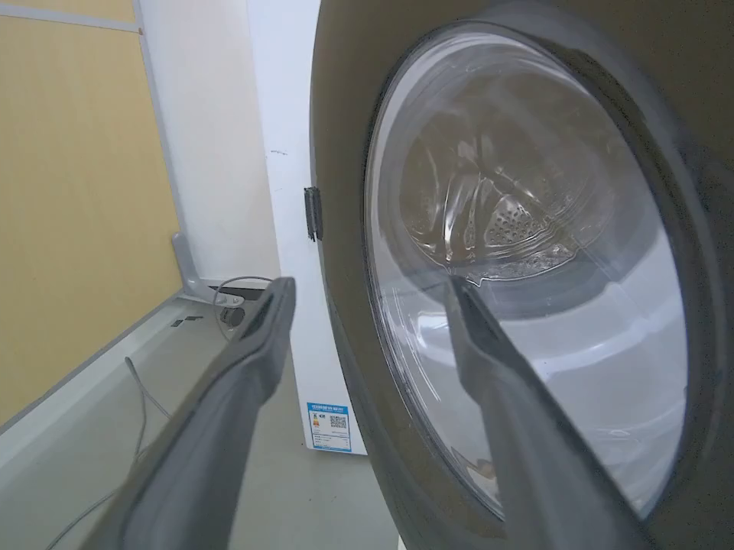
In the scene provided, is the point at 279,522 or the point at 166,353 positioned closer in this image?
the point at 279,522

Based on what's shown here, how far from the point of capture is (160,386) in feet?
2.91

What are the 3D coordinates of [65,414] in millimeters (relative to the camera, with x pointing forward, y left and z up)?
(815, 662, -307)

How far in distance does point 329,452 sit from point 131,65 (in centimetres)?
97.9

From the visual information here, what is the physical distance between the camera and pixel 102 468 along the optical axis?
69.4cm

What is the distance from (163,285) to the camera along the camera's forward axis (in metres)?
1.06

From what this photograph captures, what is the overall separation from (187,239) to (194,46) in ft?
1.72

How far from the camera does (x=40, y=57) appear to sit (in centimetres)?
67.3

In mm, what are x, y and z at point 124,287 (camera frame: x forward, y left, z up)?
(932, 604, -32)

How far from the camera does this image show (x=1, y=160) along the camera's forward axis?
2.105ft

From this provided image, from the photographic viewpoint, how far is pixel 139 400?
84.8 centimetres

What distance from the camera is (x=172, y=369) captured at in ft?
3.09

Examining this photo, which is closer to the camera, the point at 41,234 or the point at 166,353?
the point at 41,234

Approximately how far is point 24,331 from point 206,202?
522 millimetres

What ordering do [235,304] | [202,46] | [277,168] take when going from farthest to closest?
1. [235,304]
2. [202,46]
3. [277,168]

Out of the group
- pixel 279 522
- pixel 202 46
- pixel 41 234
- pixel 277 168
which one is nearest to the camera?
pixel 277 168

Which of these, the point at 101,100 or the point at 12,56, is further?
the point at 101,100

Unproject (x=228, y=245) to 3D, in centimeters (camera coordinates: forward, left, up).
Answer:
(113.6, 41.8, 8.8)

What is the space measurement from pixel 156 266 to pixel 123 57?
0.52 meters

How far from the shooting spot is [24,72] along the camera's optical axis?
0.65 m

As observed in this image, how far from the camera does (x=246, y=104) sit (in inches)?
36.55

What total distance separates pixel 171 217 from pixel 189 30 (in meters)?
0.48

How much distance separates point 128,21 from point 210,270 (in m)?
0.67
